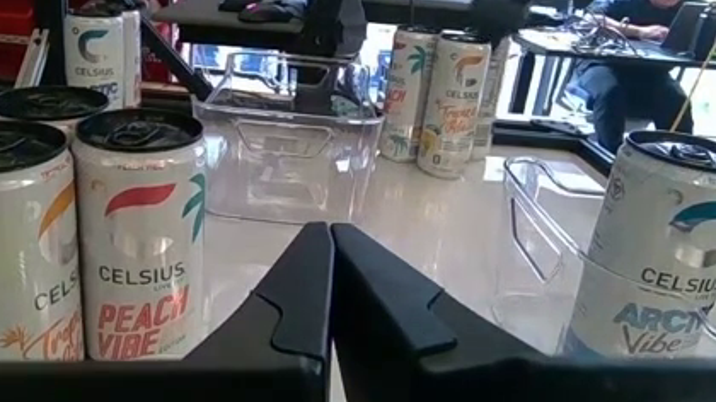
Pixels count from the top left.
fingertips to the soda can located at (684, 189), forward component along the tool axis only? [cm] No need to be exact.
13 cm

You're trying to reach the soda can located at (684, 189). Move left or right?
right

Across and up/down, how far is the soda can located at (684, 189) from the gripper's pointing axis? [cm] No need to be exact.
right 17 cm, then down 4 cm

